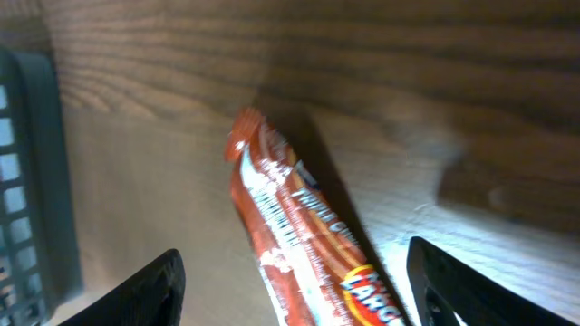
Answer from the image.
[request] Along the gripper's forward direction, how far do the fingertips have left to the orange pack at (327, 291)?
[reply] 15 mm
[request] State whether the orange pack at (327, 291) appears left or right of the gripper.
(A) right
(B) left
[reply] (A) right
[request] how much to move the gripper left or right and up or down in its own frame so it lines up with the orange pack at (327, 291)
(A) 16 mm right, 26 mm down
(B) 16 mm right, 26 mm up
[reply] (A) 16 mm right, 26 mm down
